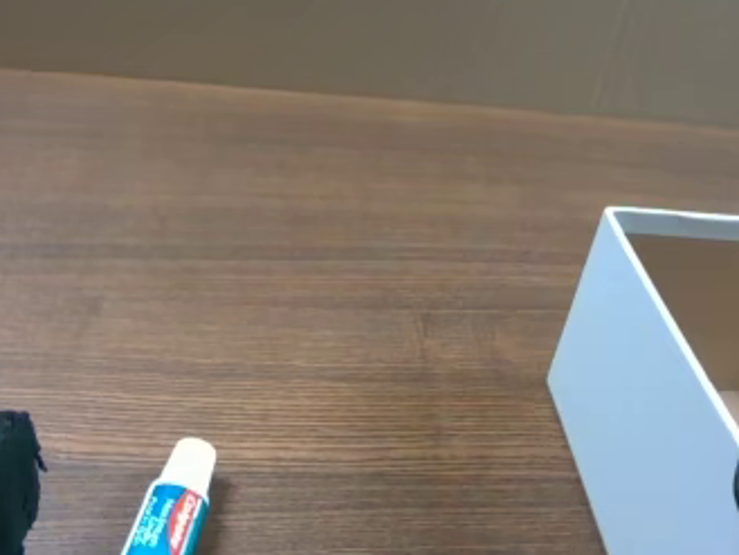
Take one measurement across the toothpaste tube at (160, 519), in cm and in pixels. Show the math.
Real span ≈ 2.1 cm
Opposite edges: (139, 510), (195, 534)
Span in the image = √((195 - 139)² + (534 - 510)²) = 61 px
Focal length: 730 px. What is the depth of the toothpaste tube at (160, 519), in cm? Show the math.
Depth = focal length · real span / span in the image = 730 · 2.1 / 61 = 25.1 cm
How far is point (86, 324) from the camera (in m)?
0.348
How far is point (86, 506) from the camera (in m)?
0.267
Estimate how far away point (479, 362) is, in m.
0.360
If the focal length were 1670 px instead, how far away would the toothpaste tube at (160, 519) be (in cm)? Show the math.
Depth = focal length · real span / span in the image = 1670 · 2.1 / 61 = 57.5 cm
